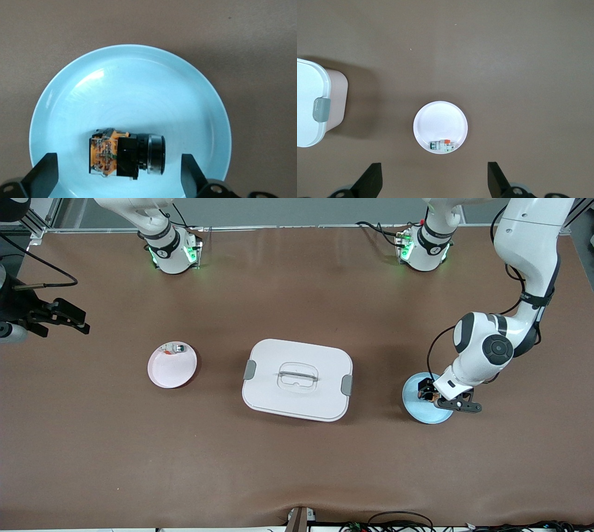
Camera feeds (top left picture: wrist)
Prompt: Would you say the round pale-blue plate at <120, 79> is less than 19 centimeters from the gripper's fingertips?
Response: Yes

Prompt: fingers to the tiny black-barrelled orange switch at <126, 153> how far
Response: 18 millimeters

